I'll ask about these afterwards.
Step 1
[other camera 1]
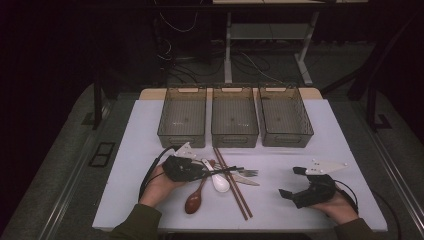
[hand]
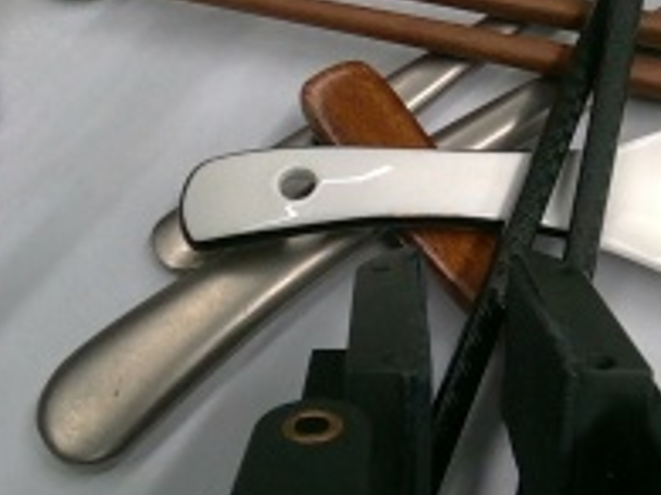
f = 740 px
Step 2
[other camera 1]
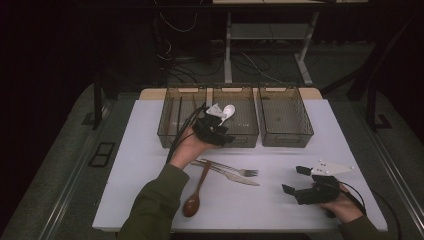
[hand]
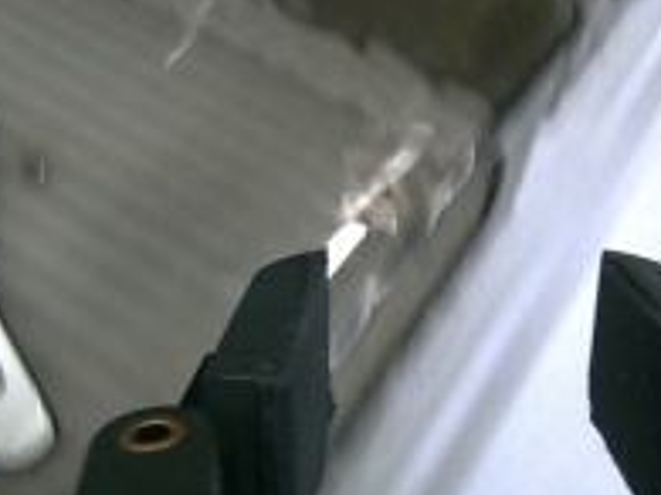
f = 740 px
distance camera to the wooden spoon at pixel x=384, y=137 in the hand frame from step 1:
13.0 centimeters.
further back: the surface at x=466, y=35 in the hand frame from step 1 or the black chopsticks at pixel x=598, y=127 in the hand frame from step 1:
The surface at x=466, y=35 in the hand frame from step 1.
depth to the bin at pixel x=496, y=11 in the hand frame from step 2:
17.9 centimeters.
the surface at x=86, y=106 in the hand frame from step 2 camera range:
24.6 centimeters.
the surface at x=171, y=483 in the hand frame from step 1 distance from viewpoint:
11.9 centimeters.
